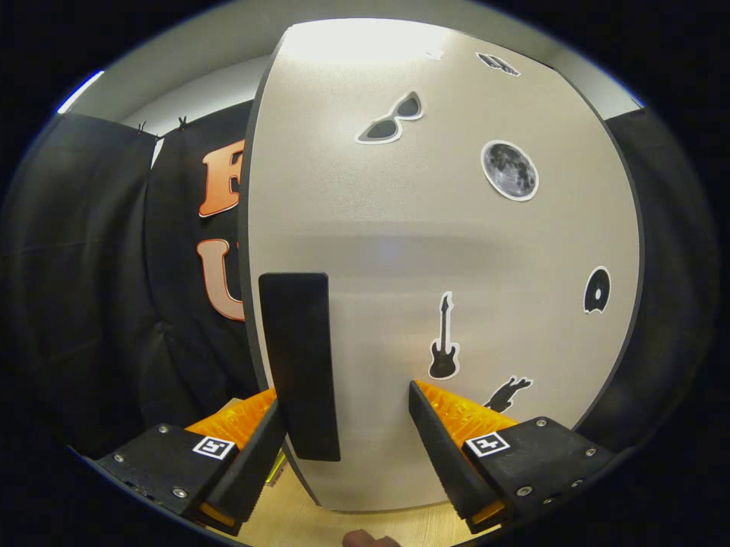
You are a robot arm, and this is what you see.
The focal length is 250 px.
If I'm looking through this camera, how far away is the moon at <509, 171>?
0.121 m
Would you say the guitar at <443, 339> or the dark upright handle at <300, 365> is farther from the camera?
the guitar
does the spot at <338, 269> sit closer to the lens than the spot at <250, 379> does
(yes/no)
yes
i need the depth for the spot at <287, 176>
0.126 m
Say the depth of the spot at <163, 219>.
0.670 m
